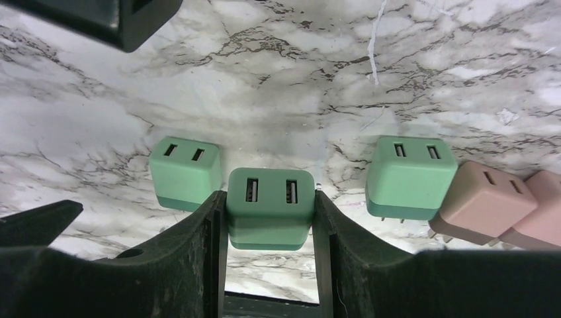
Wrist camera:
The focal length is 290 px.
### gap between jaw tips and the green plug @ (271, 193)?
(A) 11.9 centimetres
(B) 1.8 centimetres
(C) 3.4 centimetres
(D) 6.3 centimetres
(B) 1.8 centimetres

